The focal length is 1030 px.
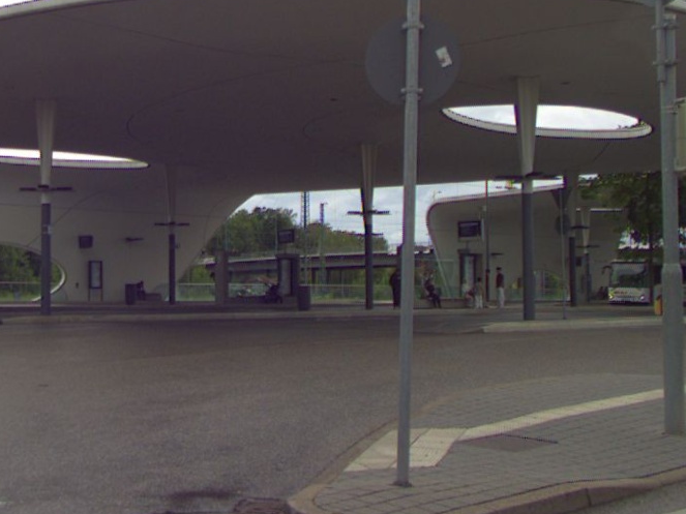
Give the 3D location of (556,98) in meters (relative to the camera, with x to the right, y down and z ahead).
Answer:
(6.46, -4.87, 35.52)

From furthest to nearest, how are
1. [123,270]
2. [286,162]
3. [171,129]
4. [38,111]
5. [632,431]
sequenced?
[123,270]
[286,162]
[171,129]
[38,111]
[632,431]

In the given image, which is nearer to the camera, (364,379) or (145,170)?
(364,379)

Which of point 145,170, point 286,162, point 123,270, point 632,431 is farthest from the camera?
point 123,270

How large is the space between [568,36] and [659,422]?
1901 centimetres

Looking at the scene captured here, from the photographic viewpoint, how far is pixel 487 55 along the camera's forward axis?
2851cm

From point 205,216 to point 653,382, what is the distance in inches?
2063

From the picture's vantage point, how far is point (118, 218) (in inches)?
2301

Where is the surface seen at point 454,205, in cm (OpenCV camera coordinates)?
(786, -376, 8135)

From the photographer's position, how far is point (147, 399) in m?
11.3

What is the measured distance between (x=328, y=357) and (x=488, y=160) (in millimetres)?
36109

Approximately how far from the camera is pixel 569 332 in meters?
23.7

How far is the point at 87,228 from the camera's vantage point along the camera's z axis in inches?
2234

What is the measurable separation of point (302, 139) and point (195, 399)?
31.4m

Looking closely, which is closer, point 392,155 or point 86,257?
point 392,155

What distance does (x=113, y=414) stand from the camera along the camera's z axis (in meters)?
10.2

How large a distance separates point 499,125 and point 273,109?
517 inches

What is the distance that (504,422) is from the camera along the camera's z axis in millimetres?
9895

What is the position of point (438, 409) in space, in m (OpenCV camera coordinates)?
(0.88, 1.45, 10.76)

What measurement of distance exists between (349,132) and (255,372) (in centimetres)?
2725

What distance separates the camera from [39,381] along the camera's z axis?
42.2 ft

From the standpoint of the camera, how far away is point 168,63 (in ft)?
89.0

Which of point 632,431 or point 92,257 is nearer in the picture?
point 632,431
